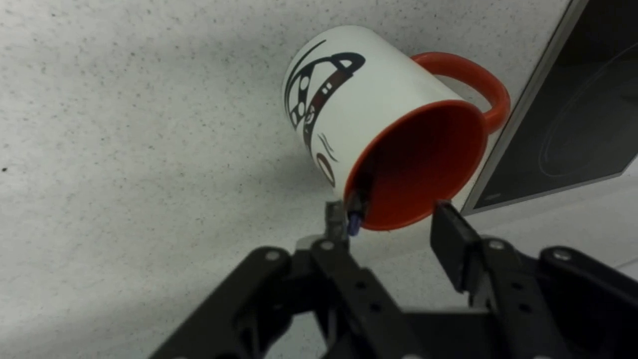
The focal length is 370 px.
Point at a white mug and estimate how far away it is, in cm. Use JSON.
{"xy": [377, 116], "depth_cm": 16.2}
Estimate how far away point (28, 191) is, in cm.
21.2
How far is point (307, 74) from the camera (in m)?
0.206
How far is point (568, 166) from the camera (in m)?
0.457
